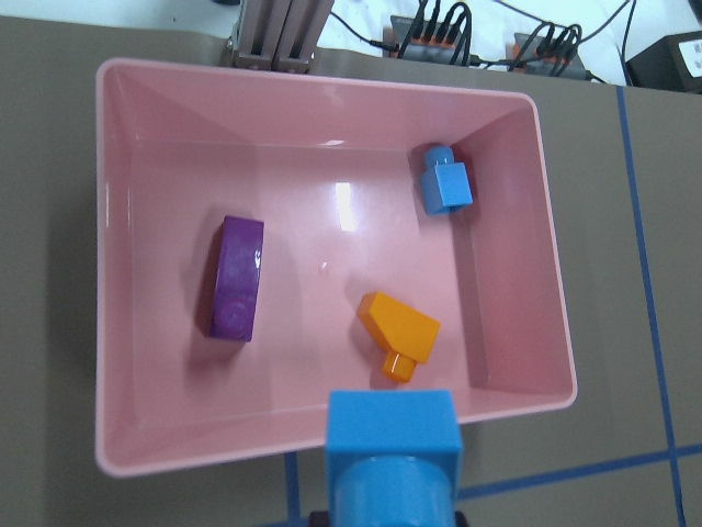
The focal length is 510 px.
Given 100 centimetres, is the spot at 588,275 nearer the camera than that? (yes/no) Yes.
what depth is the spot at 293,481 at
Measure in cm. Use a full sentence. The range from the camera to the spot at 293,481 is 40.3 centimetres.
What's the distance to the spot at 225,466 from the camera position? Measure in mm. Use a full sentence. The z-distance from the camera to the spot at 225,466 is 389 millimetres.
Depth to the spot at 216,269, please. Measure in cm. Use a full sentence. Seen from the camera, the spot at 216,269 lies at a depth of 41.1 centimetres.
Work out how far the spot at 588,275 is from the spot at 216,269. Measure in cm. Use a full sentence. In the real scene, the spot at 588,275 and the spot at 216,269 are separated by 37.2 centimetres, point to point.
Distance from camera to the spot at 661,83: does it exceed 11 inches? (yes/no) Yes.
